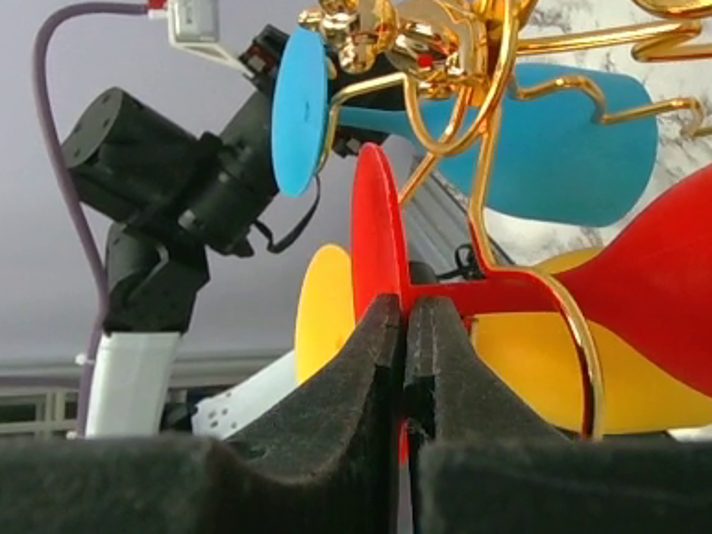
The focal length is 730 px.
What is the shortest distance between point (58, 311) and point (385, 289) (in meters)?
0.788

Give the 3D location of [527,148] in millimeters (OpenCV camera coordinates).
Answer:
(78, -54, 323)

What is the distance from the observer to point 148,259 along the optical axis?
0.512m

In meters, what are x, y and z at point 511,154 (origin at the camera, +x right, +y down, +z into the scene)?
(0.071, -0.051, 0.323)

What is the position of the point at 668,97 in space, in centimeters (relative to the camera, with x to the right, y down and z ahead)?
(22.9, -12.5, 50.5)

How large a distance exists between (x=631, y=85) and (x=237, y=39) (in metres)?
0.518

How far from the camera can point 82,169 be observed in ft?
1.506

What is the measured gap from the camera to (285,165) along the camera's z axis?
320 millimetres

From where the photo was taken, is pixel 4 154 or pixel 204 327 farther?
pixel 204 327

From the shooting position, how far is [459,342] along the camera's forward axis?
0.113m

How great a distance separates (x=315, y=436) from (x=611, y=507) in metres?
0.050

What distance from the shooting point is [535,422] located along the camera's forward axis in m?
0.083

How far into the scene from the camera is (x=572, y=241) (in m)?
0.613

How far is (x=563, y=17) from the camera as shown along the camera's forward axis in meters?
0.625

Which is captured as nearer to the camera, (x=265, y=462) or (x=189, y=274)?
(x=265, y=462)

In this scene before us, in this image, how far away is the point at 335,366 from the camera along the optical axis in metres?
0.105

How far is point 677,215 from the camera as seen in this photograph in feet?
0.520

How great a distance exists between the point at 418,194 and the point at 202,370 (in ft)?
1.115

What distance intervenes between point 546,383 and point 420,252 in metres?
0.649

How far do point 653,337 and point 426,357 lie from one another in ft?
0.257

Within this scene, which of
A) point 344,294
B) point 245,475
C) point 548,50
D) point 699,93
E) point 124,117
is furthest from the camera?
point 699,93

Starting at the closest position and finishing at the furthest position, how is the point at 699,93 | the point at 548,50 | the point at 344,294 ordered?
the point at 548,50
the point at 344,294
the point at 699,93

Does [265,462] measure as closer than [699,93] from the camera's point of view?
Yes
